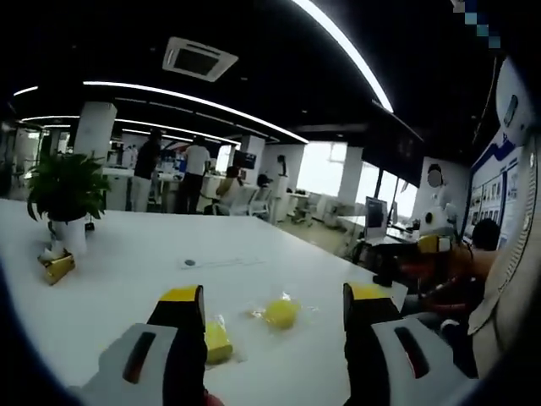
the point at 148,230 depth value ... 0.681 meters
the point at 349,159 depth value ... 5.073 meters
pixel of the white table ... 127,271
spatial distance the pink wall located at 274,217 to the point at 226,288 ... Not found
